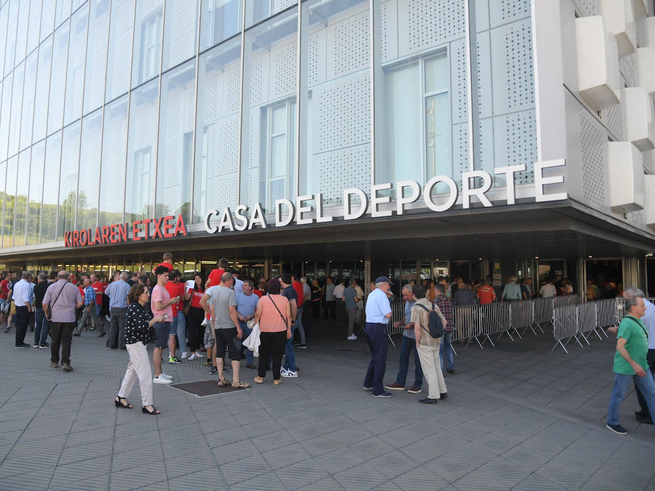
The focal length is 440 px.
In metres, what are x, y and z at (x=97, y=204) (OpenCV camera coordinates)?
(-9.73, -1.73, 18.63)

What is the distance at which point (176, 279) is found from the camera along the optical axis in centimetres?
879

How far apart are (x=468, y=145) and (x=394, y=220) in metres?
2.08

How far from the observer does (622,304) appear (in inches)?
587

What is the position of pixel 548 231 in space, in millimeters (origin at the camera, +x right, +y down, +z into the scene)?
(4714, -290, 9577)

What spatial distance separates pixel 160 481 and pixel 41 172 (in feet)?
80.4

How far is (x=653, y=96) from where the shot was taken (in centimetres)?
1721

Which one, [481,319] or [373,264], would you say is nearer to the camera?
[481,319]

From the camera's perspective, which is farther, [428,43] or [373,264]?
[373,264]

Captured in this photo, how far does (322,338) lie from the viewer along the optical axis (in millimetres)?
13663

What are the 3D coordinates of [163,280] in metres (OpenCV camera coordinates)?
(-2.68, 0.57, 7.22)

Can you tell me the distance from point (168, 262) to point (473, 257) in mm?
14196

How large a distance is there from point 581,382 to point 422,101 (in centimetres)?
644

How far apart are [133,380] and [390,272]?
17387 mm

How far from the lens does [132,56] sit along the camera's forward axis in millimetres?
17585

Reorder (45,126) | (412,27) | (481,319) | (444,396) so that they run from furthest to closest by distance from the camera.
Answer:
1. (45,126)
2. (481,319)
3. (412,27)
4. (444,396)

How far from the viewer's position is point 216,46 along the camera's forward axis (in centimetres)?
1428

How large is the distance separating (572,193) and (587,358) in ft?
15.2

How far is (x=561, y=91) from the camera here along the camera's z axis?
806cm

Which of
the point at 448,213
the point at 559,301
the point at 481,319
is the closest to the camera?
the point at 448,213

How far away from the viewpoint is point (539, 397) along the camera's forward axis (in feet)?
22.7

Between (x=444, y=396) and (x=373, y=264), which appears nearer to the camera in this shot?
(x=444, y=396)

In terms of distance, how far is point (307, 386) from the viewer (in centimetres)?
723
